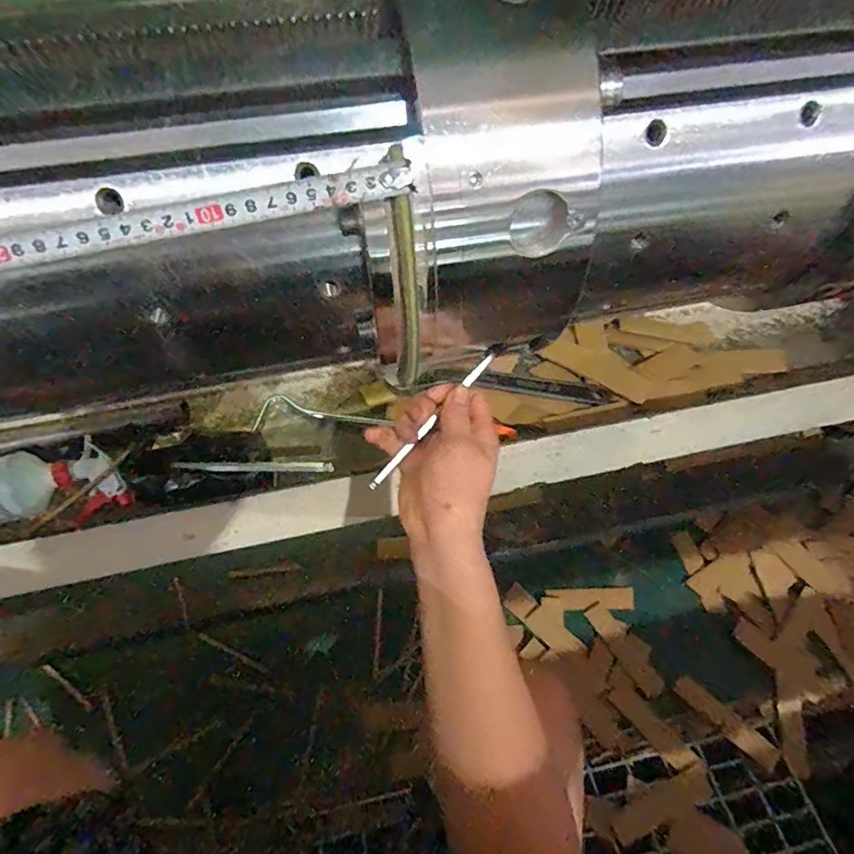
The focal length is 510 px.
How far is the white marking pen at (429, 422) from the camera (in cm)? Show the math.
Opposite edges: (497, 350), (371, 488)
True size parallel to the image plane ≈ 13.8 cm
Apparent size = sqrt((497 - 371)^2 + (488 - 350)^2) = 187 px
Distance = focal length * true size / apparent size = 510 * 13.8 / 187 = 37.6 cm
